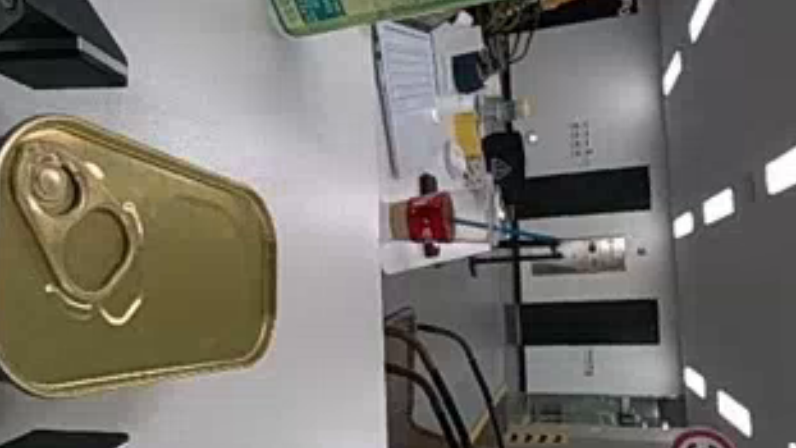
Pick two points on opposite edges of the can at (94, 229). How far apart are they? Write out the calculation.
True span ≈ 5.7 cm
Opposite edges: (94, 124), (94, 390)
Span in the image = 390 - 124 = 266 px
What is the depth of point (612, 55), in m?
7.964
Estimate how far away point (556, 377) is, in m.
8.655
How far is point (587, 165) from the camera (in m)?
8.195
